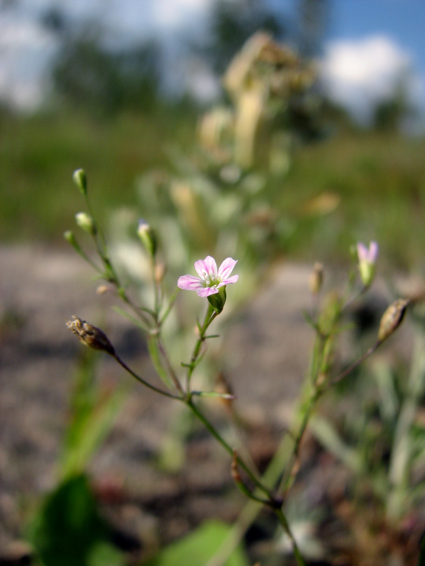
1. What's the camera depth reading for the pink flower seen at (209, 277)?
The pink flower seen at (209, 277) sits about 7.8 cm away.
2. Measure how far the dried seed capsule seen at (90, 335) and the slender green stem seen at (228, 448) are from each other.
Straight line: 2.1 cm.
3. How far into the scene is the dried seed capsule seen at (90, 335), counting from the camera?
The camera is 8.0 cm from the dried seed capsule seen at (90, 335).
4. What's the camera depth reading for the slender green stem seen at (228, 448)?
About 8.0 cm.
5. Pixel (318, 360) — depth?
The depth is 9.1 cm.
